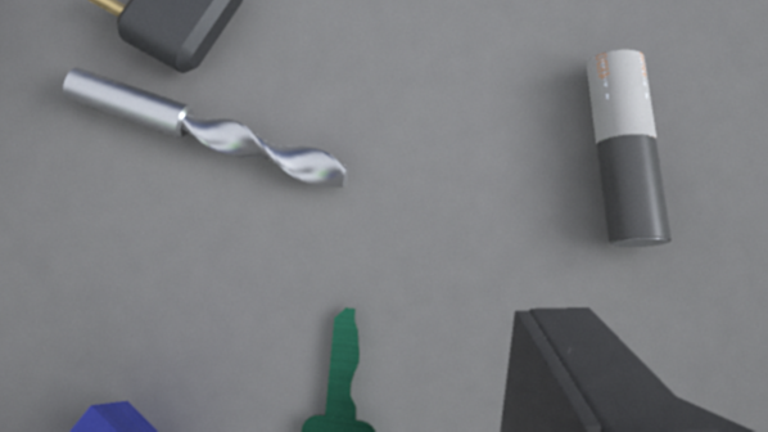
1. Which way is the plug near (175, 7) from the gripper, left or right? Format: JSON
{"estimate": "left"}
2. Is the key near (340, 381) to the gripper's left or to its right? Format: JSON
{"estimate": "right"}
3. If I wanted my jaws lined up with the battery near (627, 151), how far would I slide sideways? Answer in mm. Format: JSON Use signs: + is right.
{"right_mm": 103}
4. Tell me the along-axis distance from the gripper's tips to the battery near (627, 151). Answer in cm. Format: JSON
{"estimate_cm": 9.0}
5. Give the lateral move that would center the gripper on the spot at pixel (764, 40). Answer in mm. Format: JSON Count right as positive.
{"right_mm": 151}
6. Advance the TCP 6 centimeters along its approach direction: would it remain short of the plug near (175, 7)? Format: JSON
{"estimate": true}
